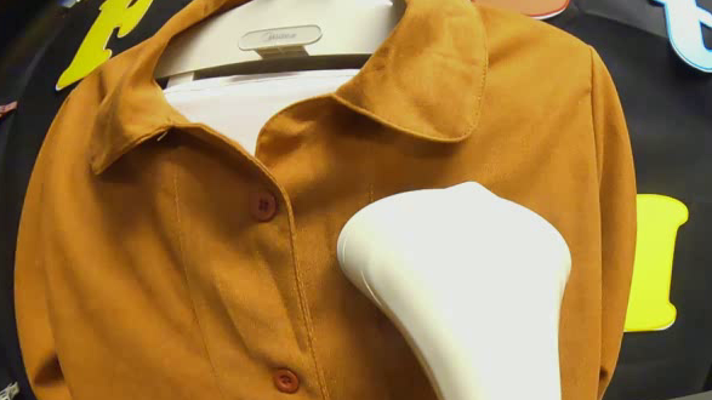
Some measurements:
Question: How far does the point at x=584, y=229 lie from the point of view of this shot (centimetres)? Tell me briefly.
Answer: About 19.0 cm.

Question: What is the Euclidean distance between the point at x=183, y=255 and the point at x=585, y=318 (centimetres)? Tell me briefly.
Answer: Just about 22.5 cm.

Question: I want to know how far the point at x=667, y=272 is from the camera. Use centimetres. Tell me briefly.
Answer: Depth: 61.6 cm.

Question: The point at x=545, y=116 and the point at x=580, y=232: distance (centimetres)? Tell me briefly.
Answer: It comes to 7.7 cm.

